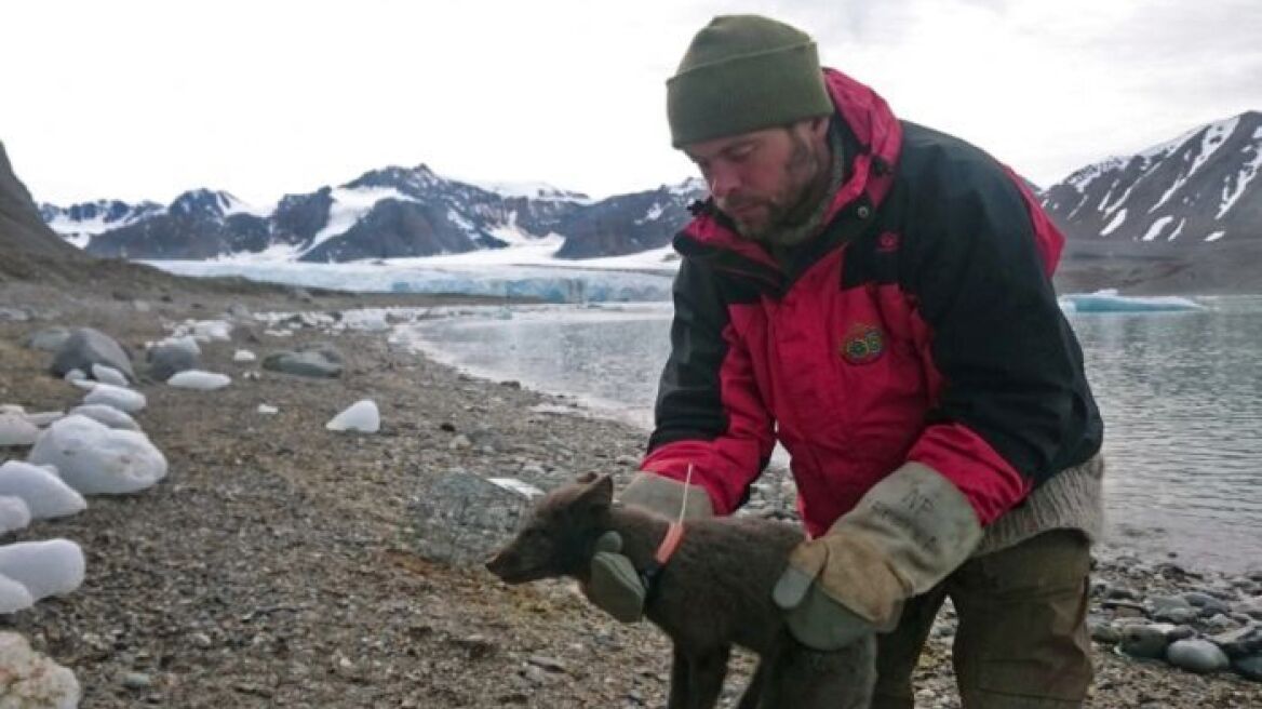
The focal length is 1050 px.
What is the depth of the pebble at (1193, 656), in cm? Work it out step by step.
Edge pixels: (1165, 652), (1229, 660)
True size: about 28.4 cm
Size in the image = sqrt((1229 - 1165)^2 + (660 - 652)^2) = 64 px
Depth = focal length * true size / size in the image = 1050 * 28.4 / 64 = 465.9 cm
